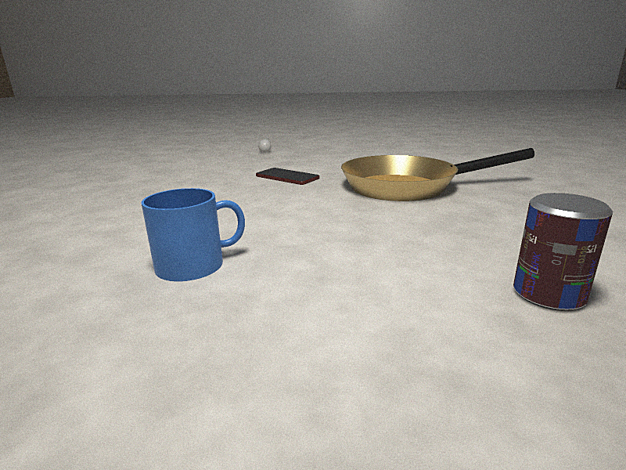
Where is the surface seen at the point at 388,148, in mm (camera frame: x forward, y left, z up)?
(1268, -237, 271)

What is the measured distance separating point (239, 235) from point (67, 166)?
0.835 meters

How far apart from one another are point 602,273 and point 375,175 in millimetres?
528

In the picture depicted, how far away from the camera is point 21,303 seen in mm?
465

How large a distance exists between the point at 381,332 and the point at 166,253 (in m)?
0.273

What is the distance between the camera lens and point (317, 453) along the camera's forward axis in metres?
0.278

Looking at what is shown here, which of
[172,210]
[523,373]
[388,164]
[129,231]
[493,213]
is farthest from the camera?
[388,164]

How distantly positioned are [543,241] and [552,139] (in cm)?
113.8

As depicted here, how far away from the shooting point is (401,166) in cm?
95.1

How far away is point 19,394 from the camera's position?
0.334m

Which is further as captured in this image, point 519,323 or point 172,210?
point 172,210

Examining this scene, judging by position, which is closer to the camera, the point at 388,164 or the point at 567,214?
the point at 567,214

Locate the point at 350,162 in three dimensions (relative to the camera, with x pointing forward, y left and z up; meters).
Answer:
(0.912, -0.084, 0.163)

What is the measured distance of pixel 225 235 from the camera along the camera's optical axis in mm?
640

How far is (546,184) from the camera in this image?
0.866m

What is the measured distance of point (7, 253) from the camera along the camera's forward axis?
1.948ft

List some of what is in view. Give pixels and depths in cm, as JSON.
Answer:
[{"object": "mug", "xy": [187, 233], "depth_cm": 48.4}, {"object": "phone", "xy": [288, 175], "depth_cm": 94.5}, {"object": "can", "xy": [561, 250], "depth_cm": 40.3}, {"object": "pan", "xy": [414, 172], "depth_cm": 93.7}]

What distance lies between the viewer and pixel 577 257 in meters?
0.401
